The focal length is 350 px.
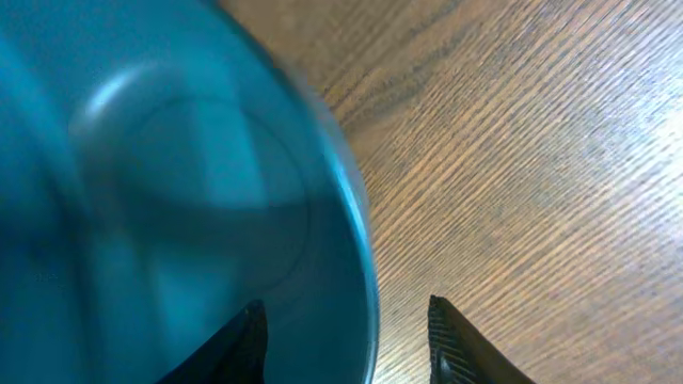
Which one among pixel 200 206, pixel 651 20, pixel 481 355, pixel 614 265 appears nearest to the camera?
pixel 481 355

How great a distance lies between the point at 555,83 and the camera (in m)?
0.108

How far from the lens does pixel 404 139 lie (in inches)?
4.93

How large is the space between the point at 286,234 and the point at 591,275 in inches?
4.57

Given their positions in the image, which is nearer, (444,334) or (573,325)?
(444,334)

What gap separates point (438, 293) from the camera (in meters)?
0.141

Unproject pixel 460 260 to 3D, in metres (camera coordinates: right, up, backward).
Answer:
(0.047, -0.027, -0.134)

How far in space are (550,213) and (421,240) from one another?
46mm

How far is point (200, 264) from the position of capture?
0.163m

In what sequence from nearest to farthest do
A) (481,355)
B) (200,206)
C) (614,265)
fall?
(481,355)
(614,265)
(200,206)

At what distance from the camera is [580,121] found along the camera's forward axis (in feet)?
0.360

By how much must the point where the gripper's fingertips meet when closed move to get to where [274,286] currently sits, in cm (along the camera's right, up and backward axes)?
(-2.8, -0.8, -5.9)

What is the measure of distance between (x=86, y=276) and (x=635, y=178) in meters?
0.235

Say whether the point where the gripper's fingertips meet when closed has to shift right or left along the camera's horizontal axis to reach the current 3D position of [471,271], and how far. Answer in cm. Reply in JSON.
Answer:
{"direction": "right", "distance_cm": 5.2}

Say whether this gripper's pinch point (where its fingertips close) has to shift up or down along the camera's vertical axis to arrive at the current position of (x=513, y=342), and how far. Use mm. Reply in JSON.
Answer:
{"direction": "down", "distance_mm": 27}

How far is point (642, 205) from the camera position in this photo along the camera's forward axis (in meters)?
0.112

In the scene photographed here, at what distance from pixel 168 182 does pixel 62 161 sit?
5.6 centimetres

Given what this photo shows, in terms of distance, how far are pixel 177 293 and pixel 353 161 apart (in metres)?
0.112

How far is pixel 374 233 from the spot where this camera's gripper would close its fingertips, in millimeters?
50

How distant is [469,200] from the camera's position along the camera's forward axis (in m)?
0.126

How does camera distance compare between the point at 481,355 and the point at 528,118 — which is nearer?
the point at 481,355

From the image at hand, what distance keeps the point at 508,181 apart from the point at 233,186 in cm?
10.7

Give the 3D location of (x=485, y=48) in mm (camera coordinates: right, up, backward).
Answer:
(47, 46, -110)

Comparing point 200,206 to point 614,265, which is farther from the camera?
point 200,206

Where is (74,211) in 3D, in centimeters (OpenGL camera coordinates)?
(-13.1, -1.0, -17.0)

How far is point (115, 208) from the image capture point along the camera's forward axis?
0.166 meters

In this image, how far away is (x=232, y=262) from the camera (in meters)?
0.159
